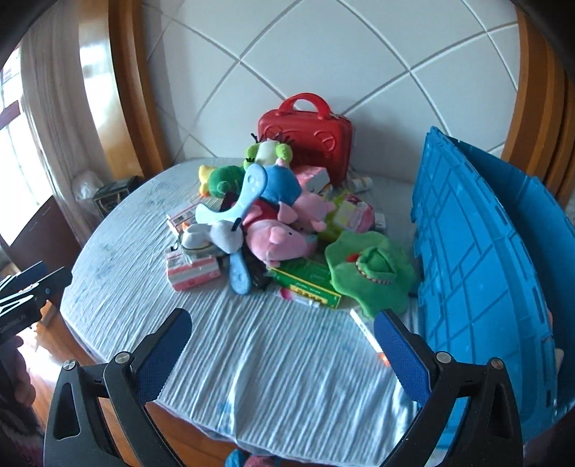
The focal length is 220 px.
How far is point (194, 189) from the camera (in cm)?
72.7
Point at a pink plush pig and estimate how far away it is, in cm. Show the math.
Position in the image: (272, 240)
Opposite edges: (248, 228), (299, 257)
Apparent span = √((299 - 248)² + (257 - 228)²) = 59 px
True span ≈ 11.2 cm
Distance = focal length × true span / apparent span = 220 × 11.2 / 59 = 41.8 cm
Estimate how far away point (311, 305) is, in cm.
41.0
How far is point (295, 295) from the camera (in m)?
0.427
